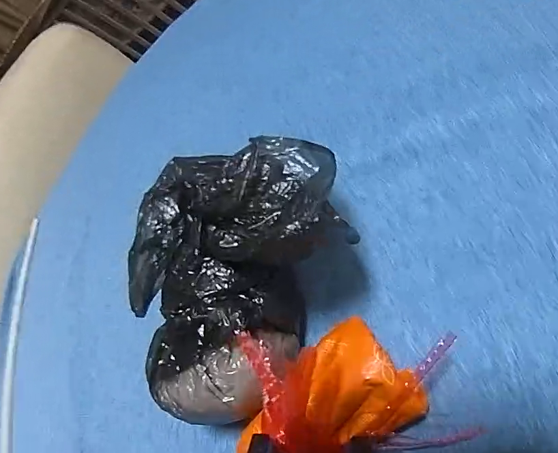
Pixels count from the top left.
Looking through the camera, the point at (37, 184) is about 61.2cm away.
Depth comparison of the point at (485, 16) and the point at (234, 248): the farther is the point at (485, 16).
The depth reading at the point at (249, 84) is 28.3cm.
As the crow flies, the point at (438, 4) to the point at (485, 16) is 3.5cm.
